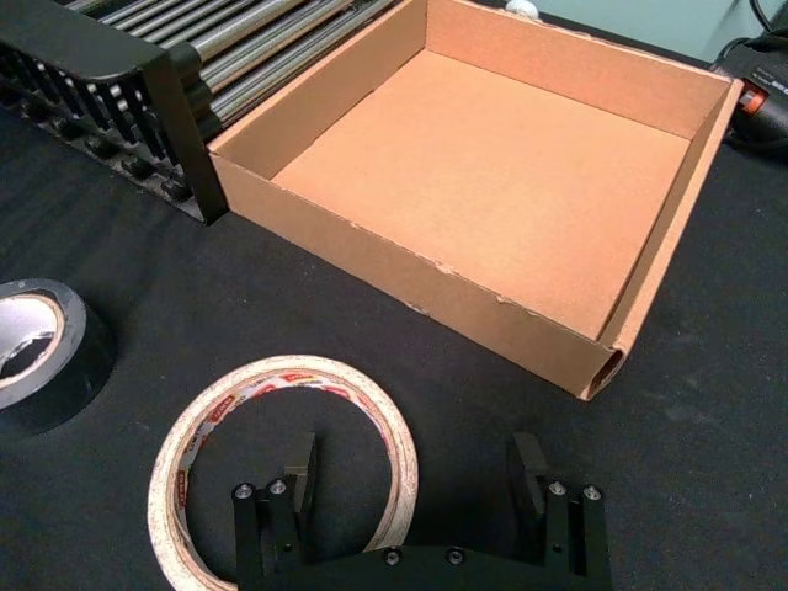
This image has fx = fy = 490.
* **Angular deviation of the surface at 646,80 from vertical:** 3 deg
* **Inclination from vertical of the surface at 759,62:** 64 deg
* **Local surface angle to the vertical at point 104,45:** 89 deg
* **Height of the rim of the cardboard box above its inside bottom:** 0.04 metres
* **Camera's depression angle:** 54 deg
